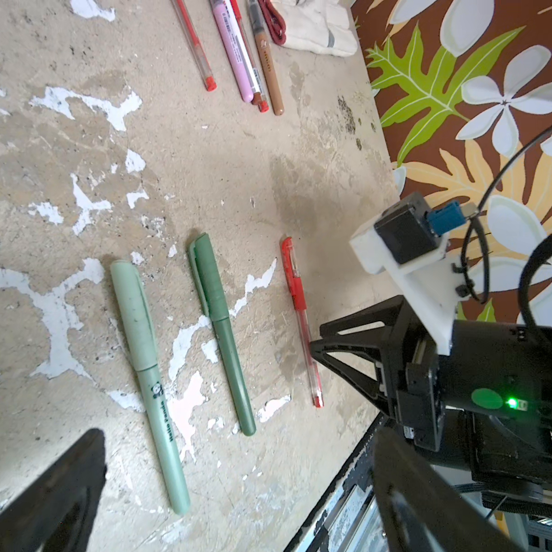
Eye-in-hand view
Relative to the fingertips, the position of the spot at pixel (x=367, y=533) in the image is lower.
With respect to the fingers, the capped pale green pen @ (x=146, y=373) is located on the left.
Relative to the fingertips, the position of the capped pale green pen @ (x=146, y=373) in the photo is higher.
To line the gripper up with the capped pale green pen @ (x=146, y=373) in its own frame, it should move 4.9 centimeters to the left and 3.4 centimeters down.
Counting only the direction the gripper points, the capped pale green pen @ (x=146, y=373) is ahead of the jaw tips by 6.8 centimeters.
